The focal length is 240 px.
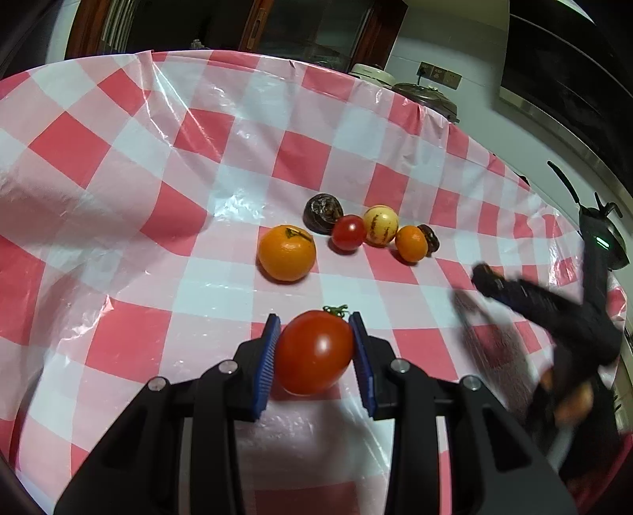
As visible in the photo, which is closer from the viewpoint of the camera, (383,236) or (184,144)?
(184,144)

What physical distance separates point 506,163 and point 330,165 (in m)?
1.062

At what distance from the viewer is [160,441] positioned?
41 millimetres

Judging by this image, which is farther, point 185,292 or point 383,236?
point 383,236

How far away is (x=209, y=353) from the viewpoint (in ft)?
0.424

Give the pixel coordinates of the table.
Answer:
(118, 166)

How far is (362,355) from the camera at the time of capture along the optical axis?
83 mm

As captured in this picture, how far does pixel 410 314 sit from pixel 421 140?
0.219 meters

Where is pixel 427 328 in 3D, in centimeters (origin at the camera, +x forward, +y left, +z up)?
(19.7, -10.0, -6.1)

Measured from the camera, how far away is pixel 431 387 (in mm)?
61

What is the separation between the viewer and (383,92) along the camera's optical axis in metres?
0.233

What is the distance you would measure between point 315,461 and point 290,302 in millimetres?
113

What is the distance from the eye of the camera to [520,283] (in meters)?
0.163

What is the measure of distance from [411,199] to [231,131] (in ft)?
0.763

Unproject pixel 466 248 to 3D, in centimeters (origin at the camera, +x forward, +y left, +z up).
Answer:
(32.7, -23.6, 1.9)

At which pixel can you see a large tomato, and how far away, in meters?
(314,352), 0.088 meters

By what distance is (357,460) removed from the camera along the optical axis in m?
0.102

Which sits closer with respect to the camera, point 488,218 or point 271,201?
point 271,201

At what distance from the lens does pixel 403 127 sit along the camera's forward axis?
0.837 ft
